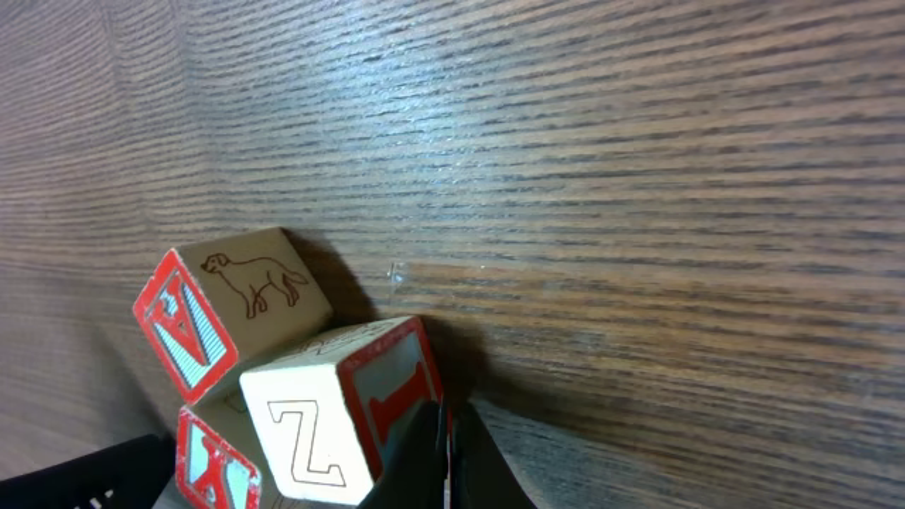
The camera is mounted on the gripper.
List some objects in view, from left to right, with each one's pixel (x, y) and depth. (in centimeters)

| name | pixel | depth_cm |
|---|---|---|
| wooden alphabet block | [209, 311] | 9.8 |
| wooden alphabet block | [221, 463] | 11.0 |
| wooden alphabet block | [328, 416] | 8.6 |

